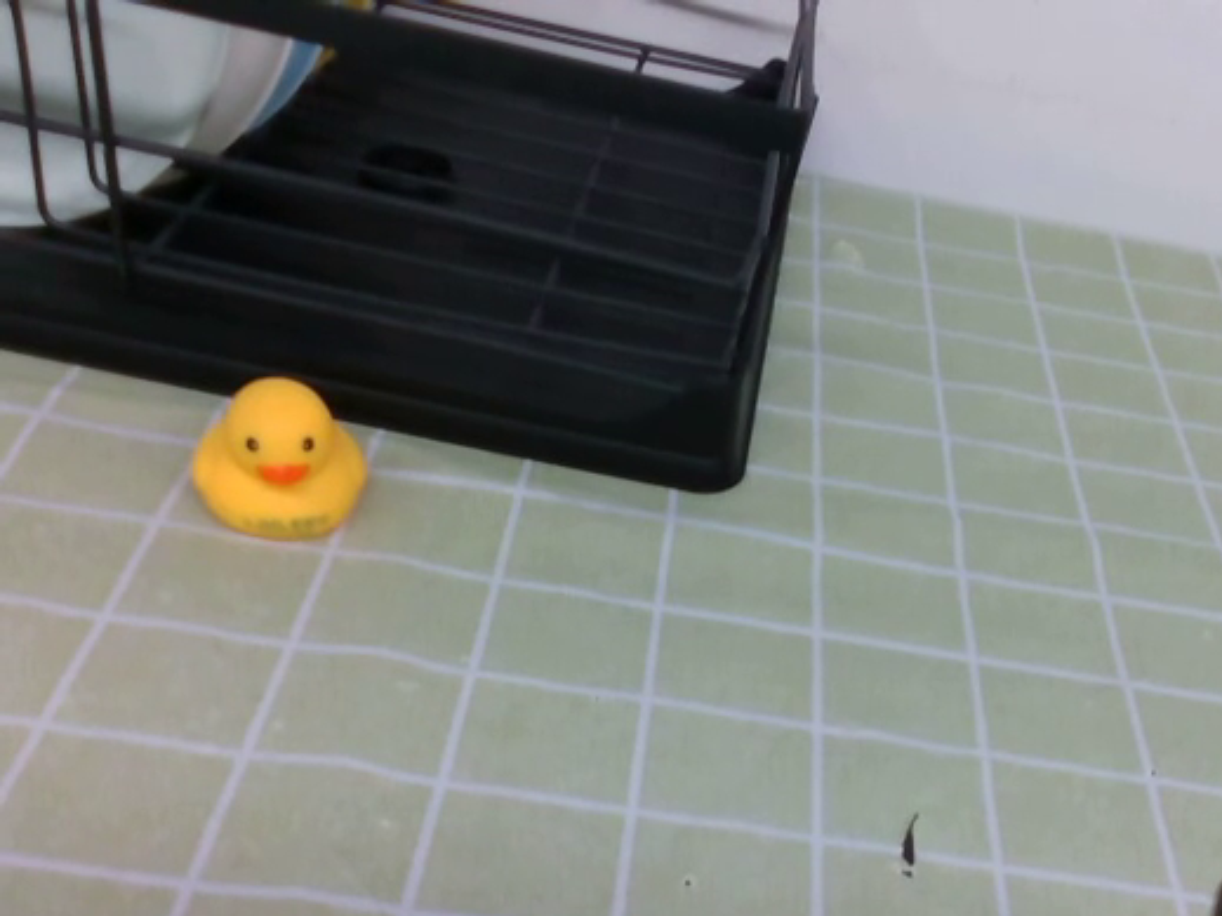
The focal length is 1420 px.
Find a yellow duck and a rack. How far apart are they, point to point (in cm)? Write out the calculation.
Yellow duck: at (279, 472), depth: about 40.3 cm
Rack: at (406, 222), depth: about 51.6 cm
Difference across the image: about 10.0 cm
Depth difference = 51.6 - 40.3 = 11.3 cm
Straight-line distance = sqrt(difference across the image^2 + depth difference^2) = sqrt(10.0^2 + 11.3^2) = 15.1 cm
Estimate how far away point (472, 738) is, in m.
0.376
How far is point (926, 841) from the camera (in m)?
0.382
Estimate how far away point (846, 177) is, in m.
0.685
